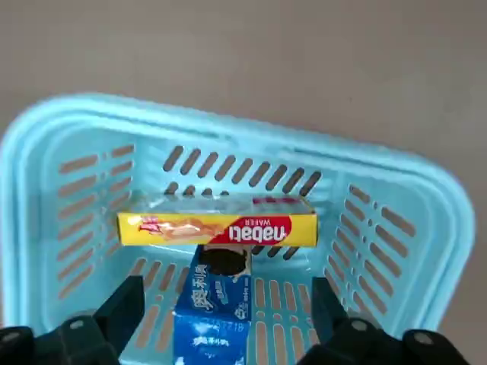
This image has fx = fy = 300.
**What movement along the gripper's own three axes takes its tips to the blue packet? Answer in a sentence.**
Shift 2 cm left, 5 cm down and 8 cm forward.

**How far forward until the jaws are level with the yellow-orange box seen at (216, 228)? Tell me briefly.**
About 13 cm.

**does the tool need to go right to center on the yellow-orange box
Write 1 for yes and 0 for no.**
0

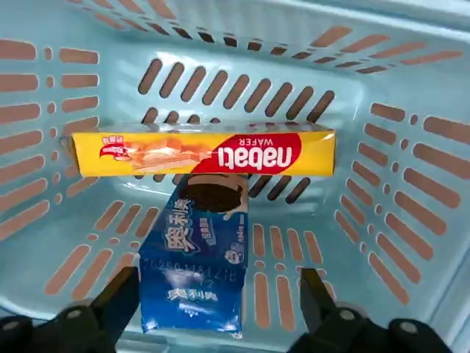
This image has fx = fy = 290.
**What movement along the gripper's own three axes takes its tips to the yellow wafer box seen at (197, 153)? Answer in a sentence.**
Shift 2 cm left, 6 cm up and 6 cm forward.

